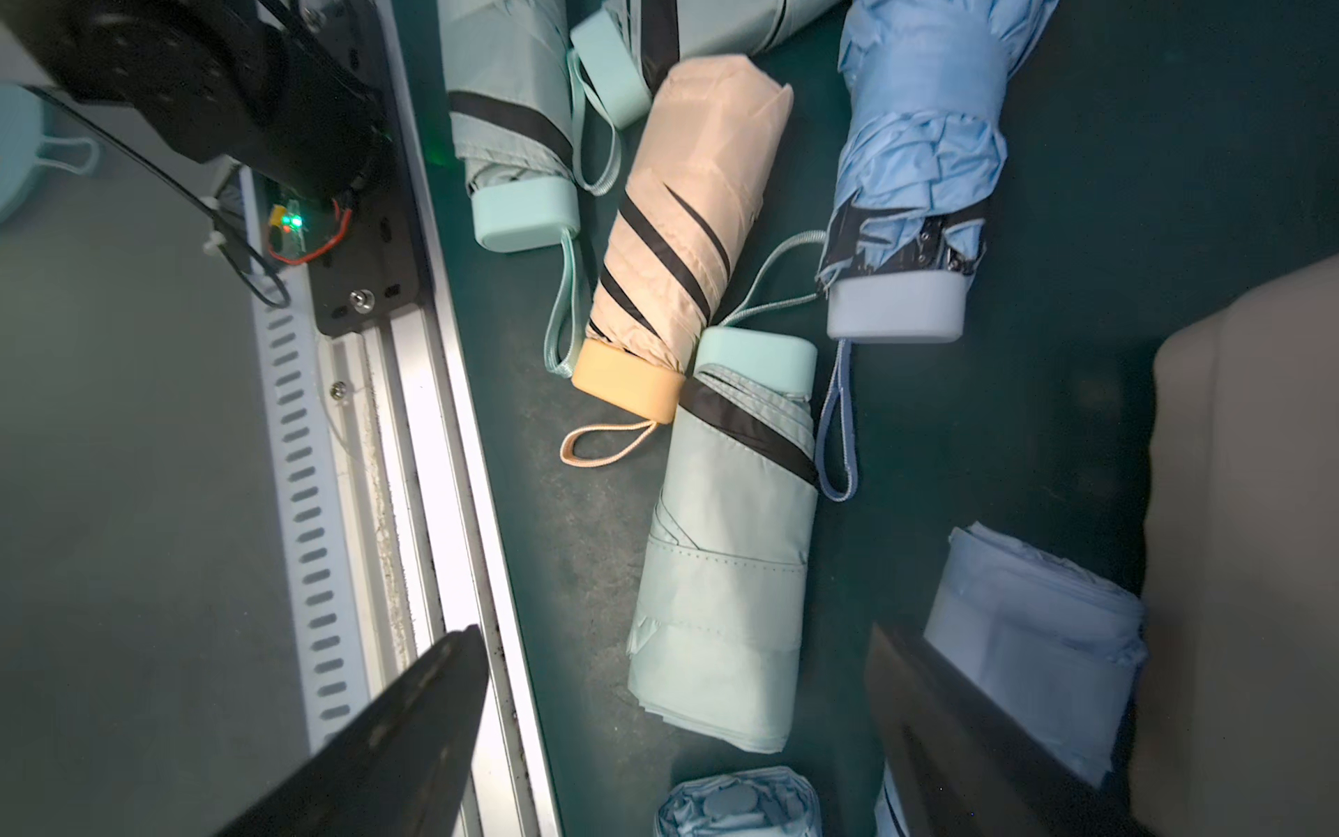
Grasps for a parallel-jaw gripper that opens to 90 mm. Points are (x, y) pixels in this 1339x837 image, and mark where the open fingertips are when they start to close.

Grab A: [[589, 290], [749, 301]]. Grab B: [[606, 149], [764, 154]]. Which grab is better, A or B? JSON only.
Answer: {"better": "A", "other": "finger_hits_object"}

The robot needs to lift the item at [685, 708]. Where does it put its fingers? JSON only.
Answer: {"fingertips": [[645, 450], [824, 432]]}

